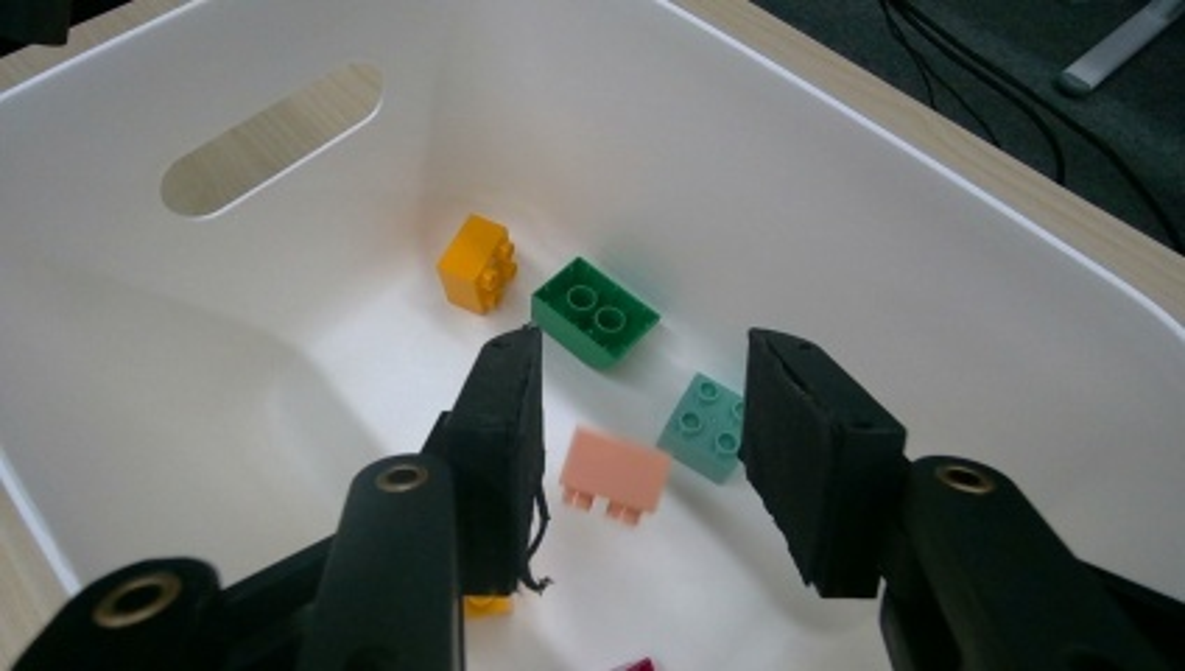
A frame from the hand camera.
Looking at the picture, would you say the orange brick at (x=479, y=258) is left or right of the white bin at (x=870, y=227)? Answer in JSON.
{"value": "left"}
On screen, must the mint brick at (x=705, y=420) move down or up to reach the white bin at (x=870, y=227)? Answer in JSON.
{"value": "up"}
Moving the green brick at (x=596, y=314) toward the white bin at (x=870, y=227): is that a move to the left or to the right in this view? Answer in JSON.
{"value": "right"}
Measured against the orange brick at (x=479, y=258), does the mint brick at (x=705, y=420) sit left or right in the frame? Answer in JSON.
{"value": "right"}
